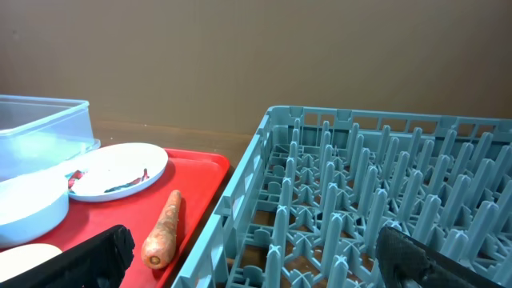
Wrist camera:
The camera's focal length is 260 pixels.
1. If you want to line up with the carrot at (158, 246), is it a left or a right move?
left
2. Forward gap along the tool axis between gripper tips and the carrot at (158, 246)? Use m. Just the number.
0.140
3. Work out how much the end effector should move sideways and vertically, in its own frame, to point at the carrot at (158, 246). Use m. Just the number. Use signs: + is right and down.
[-0.106, 0.152]
